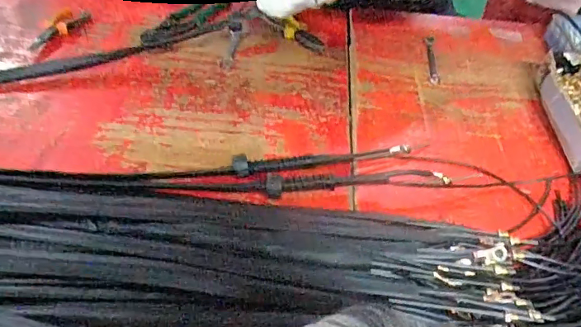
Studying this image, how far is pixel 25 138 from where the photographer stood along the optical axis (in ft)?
2.240

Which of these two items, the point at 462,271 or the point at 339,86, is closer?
the point at 462,271

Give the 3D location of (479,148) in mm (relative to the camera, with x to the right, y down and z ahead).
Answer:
(289, -23, 704)

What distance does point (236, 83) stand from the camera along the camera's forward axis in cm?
79.1

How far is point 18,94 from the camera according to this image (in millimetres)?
760

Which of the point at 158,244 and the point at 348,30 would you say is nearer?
the point at 158,244

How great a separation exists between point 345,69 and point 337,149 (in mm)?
217

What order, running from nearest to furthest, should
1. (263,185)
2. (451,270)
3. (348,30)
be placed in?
(451,270) → (263,185) → (348,30)

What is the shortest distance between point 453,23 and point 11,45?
896mm

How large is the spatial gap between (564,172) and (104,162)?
65.7cm

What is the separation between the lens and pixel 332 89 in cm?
78.6

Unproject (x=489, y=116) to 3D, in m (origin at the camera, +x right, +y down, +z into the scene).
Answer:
(0.329, -0.078, 0.762)

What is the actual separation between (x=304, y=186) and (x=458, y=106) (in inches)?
13.29

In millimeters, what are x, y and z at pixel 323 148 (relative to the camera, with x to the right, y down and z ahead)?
(49, -22, 675)

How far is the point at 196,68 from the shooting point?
32.17 inches

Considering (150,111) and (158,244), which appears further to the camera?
(150,111)

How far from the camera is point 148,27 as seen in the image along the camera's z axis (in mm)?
913

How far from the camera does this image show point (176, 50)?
0.858 meters

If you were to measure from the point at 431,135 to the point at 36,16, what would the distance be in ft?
2.692

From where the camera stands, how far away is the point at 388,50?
2.954 feet

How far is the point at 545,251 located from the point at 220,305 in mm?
380

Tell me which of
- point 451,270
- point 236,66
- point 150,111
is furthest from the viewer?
point 236,66

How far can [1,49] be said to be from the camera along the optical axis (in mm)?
858
